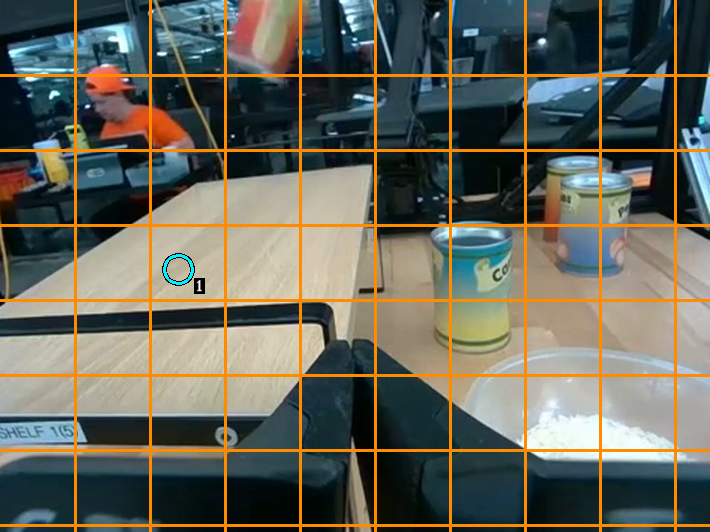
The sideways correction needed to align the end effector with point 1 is 8.3 centimeters to the left.
